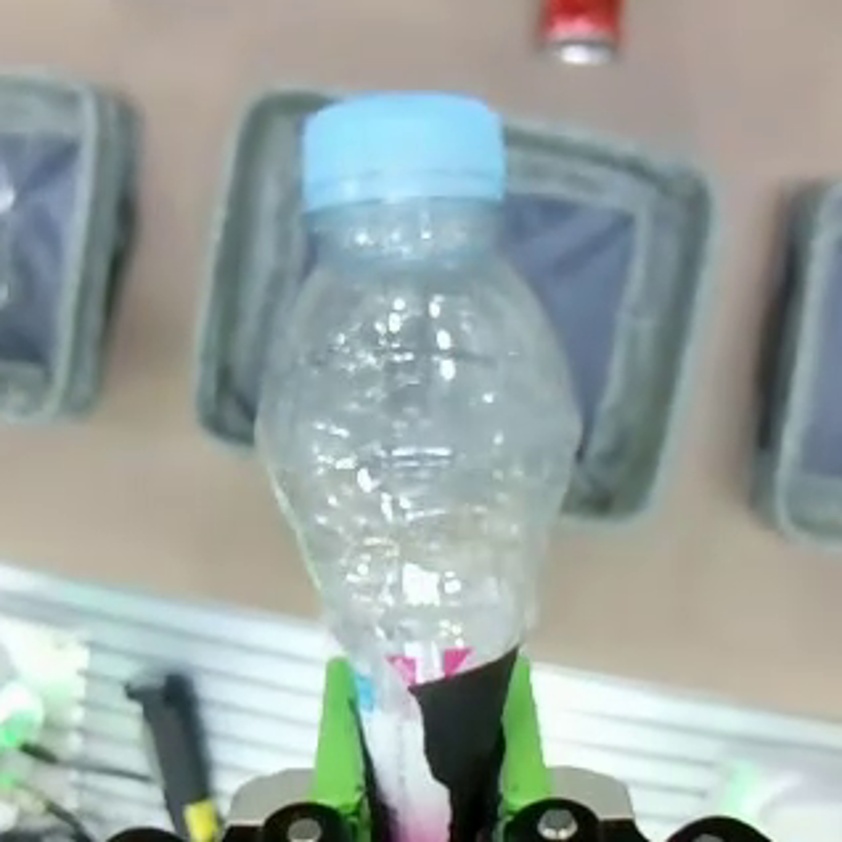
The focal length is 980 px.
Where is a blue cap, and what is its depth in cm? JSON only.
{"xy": [409, 152], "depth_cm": 13.3}
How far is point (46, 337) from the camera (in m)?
0.651
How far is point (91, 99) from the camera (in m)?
0.545
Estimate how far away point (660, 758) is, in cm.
81.4
